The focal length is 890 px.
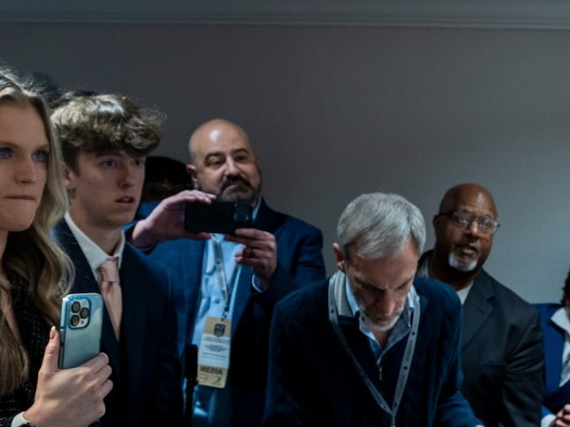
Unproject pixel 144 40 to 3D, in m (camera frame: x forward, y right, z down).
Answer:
(4.84, -0.71, -0.88)

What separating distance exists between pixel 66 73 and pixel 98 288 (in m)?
2.92

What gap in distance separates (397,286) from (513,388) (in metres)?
0.96

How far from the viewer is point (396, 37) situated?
4344 mm

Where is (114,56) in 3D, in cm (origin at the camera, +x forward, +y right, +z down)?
(489, -87, -80)

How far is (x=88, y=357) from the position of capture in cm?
162

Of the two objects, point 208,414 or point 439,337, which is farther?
point 208,414

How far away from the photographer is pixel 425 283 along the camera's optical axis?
100 inches

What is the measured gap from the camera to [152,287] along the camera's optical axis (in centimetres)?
241

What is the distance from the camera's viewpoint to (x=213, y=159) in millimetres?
3557

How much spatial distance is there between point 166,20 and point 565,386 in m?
2.75

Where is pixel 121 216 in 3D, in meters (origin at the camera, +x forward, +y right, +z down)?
(2.40, -0.42, 0.01)

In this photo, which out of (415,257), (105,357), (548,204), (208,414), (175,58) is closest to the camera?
(105,357)

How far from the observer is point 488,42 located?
418cm

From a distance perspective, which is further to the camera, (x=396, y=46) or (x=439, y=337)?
(x=396, y=46)

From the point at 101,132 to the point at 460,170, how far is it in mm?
2185

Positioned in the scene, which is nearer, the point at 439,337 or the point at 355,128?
the point at 439,337

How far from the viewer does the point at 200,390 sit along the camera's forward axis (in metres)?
2.99

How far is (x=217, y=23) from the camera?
4.69 meters

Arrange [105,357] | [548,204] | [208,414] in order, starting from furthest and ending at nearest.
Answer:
[548,204] > [208,414] > [105,357]

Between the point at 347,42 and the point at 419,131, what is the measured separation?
0.57m

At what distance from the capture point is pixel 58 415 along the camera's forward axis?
1.54 meters

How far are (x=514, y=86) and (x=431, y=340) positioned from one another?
81.2 inches
